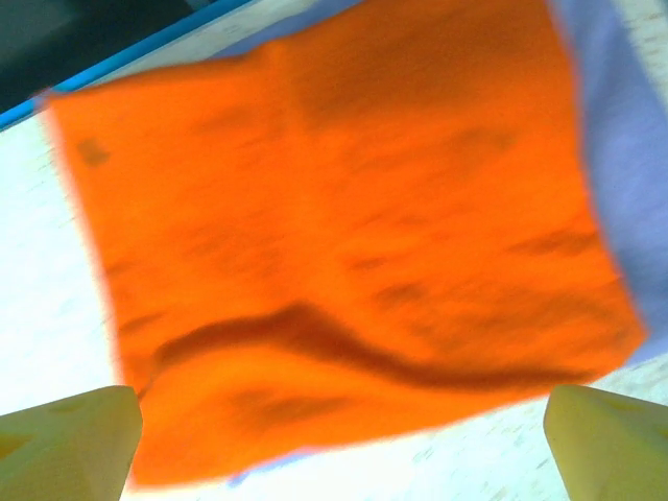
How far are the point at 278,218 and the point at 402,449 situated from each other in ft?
0.453

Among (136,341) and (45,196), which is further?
(45,196)

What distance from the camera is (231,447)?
0.187 metres

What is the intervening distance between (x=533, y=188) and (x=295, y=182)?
0.345 feet

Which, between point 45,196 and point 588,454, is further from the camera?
point 45,196

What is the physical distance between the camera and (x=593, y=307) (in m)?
0.170

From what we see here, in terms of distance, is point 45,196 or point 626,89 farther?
point 45,196

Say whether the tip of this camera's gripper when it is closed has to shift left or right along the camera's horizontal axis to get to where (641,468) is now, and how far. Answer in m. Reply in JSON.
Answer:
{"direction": "right", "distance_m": 0.048}

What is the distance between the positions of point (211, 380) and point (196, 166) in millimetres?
104

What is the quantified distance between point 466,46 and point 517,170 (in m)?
0.063

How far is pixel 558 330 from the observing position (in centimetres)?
17.1

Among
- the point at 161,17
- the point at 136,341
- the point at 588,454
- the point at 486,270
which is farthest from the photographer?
the point at 161,17

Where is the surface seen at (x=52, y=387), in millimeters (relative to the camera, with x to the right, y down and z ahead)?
(-181, 85, 259)

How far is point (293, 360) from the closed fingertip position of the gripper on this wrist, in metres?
0.090

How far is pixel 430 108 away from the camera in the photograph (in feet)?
0.583

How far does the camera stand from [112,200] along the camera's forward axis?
0.674 ft

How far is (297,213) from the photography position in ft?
0.637

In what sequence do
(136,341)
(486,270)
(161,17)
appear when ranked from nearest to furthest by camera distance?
(486,270) → (136,341) → (161,17)

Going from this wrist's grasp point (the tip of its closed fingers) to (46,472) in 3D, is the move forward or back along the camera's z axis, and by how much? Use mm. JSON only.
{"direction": "back", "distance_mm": 27}

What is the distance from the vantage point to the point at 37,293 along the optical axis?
0.869 ft

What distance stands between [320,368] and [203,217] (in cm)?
9.5

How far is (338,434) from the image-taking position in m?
0.182

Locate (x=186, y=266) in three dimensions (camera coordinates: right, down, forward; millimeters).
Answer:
(-74, 6, 202)

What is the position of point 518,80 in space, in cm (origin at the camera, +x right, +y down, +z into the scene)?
(8.0, -7.6, 17.6)

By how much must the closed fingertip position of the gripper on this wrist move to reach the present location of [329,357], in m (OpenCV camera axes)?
(-0.004, 0.010, 0.085)

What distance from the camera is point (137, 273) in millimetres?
206
